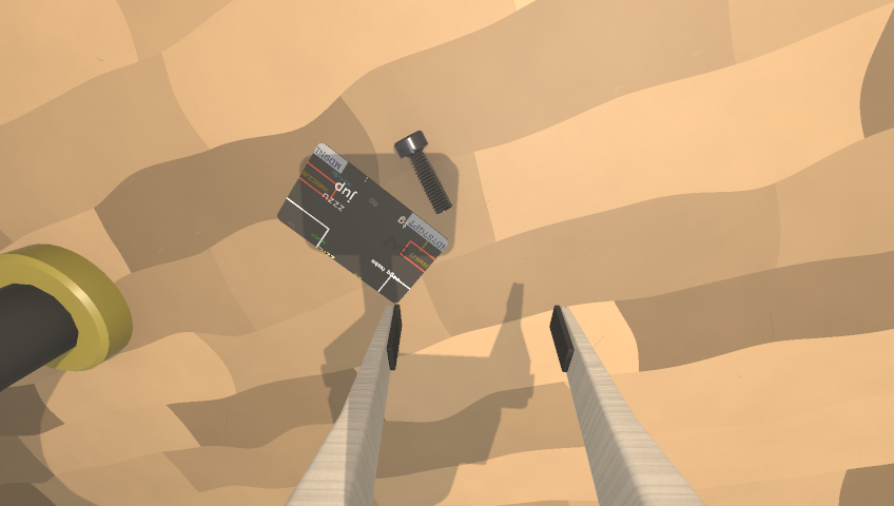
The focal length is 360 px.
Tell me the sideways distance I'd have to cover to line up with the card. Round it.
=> I need to move sideways to line up with the card, and the move is 0.06 metres to the left.
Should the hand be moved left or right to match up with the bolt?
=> With the gripper as reference, the bolt sits to the left.
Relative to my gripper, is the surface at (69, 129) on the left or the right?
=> Measured against the claw, the surface at (69, 129) lies left.
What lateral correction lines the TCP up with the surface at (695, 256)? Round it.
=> For the fingers to line up with the surface at (695, 256), the hand should shift 0.12 metres to the right.
